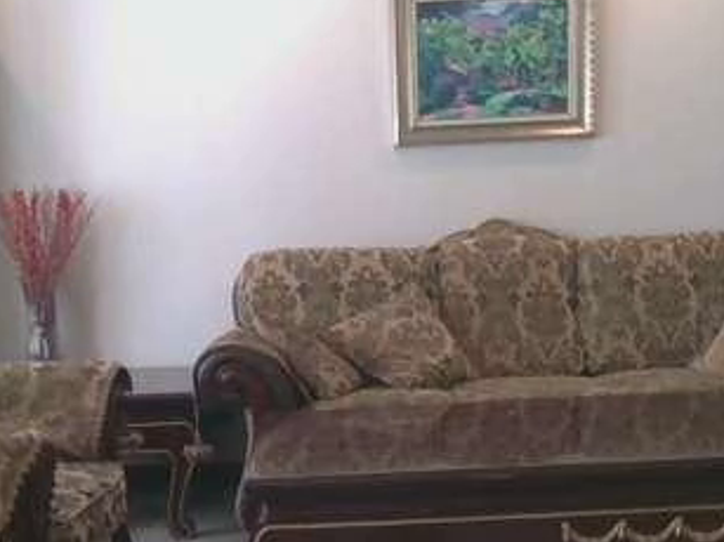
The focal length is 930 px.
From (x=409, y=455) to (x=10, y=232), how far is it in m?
2.293

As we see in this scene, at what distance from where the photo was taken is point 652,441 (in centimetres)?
198.1

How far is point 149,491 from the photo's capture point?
364.5 centimetres

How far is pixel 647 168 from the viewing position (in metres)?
3.980

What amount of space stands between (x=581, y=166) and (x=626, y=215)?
0.276m

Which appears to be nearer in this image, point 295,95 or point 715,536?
point 715,536

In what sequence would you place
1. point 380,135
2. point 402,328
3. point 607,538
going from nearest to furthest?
point 607,538
point 402,328
point 380,135

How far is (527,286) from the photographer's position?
3.644m

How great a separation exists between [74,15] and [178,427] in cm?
183.5

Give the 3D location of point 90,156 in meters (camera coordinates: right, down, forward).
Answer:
(-1.114, -0.466, 3.837)

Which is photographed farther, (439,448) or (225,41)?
(225,41)

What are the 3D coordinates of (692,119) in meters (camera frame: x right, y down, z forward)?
(1.327, -0.600, 3.987)

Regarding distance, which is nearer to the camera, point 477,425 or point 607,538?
point 607,538

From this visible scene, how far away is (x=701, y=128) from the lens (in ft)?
13.088

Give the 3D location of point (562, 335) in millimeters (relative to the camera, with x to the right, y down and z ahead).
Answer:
(760, 255, 3622)

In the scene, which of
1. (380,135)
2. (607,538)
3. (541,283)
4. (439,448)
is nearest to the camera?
(607,538)

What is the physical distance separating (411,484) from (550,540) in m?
0.305

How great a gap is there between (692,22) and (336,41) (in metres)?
1.423

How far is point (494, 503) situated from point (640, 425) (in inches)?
20.95

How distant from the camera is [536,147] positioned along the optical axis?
3.952 m

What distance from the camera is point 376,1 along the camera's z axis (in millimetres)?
3903

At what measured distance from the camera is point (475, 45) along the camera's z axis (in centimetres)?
391.9

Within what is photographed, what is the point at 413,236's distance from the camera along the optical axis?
3926 mm
